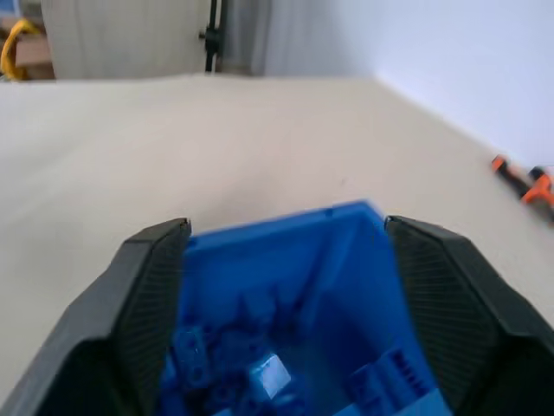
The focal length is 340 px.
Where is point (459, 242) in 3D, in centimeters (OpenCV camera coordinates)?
(4.2, 0.8, 7.5)

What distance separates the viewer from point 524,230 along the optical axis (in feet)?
1.364

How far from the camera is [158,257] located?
2.94 inches

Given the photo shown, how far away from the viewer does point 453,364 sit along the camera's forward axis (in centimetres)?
6.9

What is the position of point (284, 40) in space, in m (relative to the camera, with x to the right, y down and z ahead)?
(0.039, -0.517, 1.054)

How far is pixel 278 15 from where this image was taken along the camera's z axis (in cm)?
105.6

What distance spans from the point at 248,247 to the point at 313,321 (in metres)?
0.090

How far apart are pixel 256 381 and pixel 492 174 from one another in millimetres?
519

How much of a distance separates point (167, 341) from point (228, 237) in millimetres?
99

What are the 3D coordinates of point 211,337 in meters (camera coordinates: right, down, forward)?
(-0.035, 0.077, 0.200)

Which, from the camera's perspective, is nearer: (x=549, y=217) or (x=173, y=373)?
(x=173, y=373)

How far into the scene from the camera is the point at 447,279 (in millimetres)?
71

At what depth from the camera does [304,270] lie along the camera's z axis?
0.220 m

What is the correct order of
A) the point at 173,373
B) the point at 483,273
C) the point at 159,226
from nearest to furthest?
the point at 483,273
the point at 159,226
the point at 173,373

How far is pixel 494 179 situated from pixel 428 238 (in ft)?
1.766

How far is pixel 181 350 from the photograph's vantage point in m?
0.182

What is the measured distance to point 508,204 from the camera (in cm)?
46.2

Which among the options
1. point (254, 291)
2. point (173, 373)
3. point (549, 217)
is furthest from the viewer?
point (549, 217)

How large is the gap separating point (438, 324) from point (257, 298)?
0.147 m

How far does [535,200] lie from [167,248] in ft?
1.840

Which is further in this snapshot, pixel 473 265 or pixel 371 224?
pixel 371 224

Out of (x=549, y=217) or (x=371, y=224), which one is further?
(x=549, y=217)

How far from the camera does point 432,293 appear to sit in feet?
0.248
